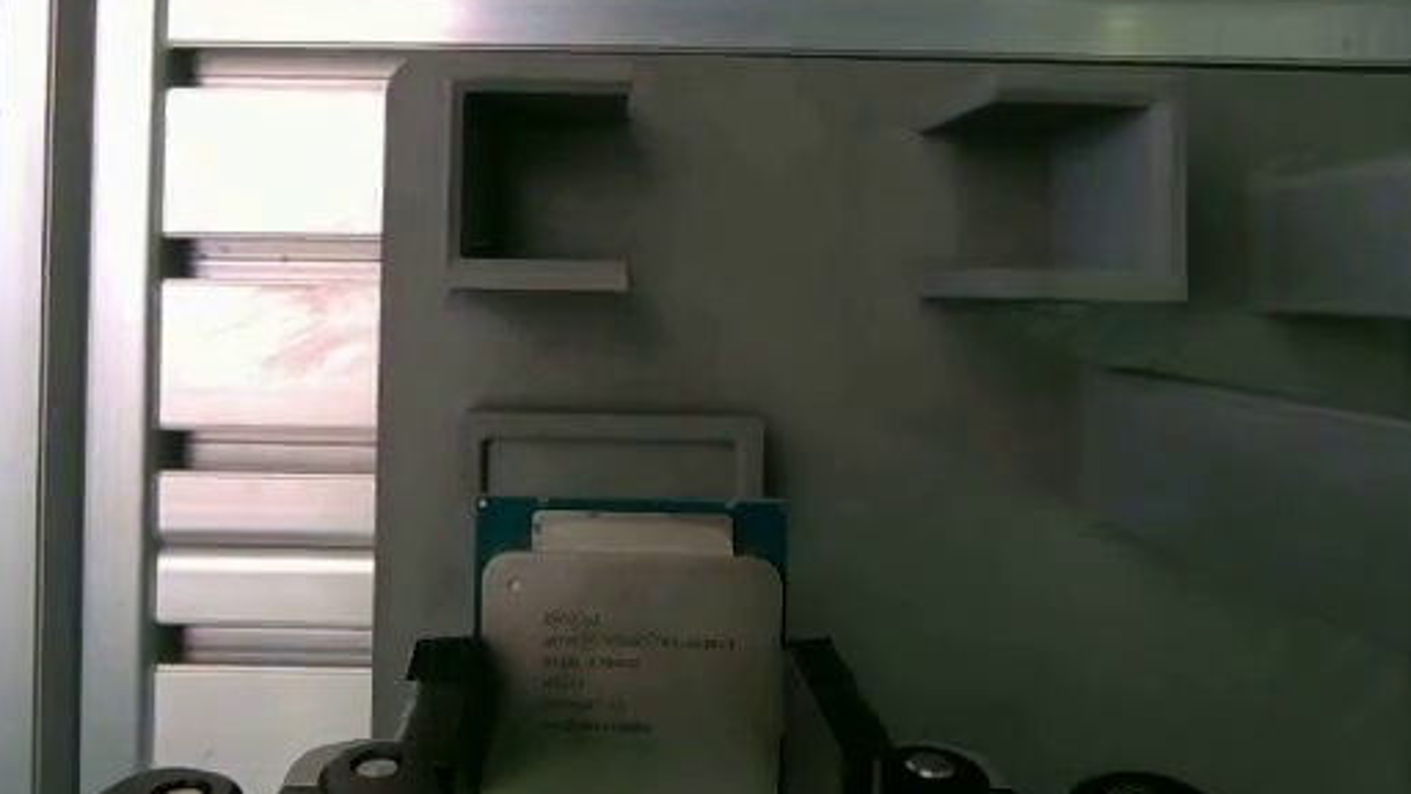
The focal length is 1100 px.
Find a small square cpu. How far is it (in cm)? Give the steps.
Pixel: (629, 616)
Edges: (494, 679), (781, 679)
Apparent size = 781 - 494 = 287 px
True size ~ 4.0 cm
Depth = focal length * true size / apparent size = 1100 * 4.0 / 287 = 15.3 cm
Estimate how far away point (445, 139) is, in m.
0.18
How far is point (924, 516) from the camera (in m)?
0.22
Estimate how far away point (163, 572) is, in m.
0.23
